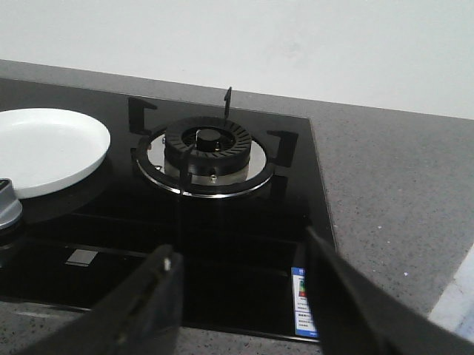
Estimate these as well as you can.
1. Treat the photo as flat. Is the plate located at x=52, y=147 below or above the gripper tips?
Above
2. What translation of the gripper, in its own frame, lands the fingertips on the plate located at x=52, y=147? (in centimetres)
22.6cm left / 6.0cm down / 32.5cm forward
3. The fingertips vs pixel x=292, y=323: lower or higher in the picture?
Higher
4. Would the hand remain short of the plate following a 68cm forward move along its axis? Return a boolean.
False
